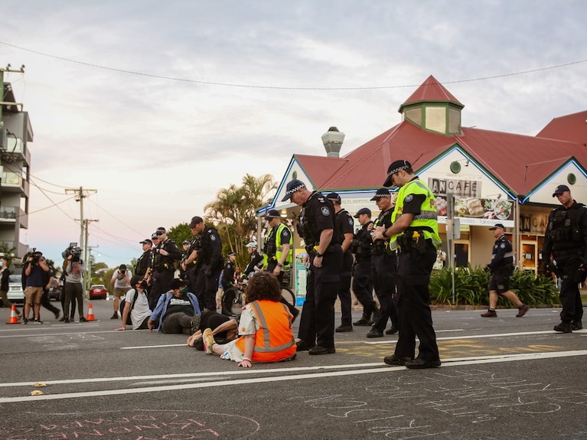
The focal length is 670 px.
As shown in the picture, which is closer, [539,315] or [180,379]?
[180,379]

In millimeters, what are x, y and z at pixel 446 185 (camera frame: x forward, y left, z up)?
(30723, -7007, 1576)

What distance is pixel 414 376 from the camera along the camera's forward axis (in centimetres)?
598

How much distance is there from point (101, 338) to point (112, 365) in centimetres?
363

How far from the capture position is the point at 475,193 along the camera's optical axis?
31.3 meters

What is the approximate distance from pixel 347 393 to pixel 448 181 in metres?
26.7

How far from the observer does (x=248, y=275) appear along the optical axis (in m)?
13.6

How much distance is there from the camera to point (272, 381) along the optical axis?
5.87 m

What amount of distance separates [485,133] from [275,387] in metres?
34.7

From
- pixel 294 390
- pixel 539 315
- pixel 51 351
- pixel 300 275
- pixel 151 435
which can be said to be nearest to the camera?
pixel 151 435

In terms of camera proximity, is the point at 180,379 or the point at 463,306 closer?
the point at 180,379

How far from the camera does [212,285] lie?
471 inches

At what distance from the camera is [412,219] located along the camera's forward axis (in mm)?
6559

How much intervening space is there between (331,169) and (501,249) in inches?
796

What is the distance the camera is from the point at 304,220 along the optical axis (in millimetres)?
8063

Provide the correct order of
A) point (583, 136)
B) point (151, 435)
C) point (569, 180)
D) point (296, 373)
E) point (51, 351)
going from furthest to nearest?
point (583, 136), point (569, 180), point (51, 351), point (296, 373), point (151, 435)

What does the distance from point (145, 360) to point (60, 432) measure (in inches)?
136

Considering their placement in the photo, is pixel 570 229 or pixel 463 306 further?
pixel 463 306

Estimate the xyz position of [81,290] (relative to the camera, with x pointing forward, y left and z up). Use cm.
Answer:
(1656, 523, -174)

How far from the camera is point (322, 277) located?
25.5 feet

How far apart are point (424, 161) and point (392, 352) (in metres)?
24.0

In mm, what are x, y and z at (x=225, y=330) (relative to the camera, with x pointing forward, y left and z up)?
(8257, 838, -1366)

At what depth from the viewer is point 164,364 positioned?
7132mm
